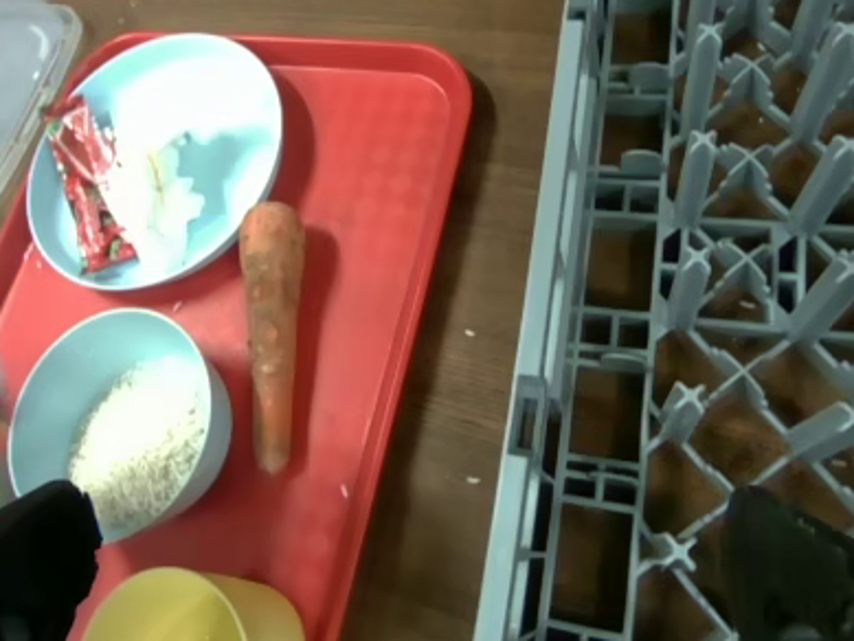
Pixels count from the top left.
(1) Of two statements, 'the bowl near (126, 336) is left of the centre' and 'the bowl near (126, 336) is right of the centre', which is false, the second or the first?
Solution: the second
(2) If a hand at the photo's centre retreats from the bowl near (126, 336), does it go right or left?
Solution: right
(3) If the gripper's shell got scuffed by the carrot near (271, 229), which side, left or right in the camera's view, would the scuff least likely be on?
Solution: right
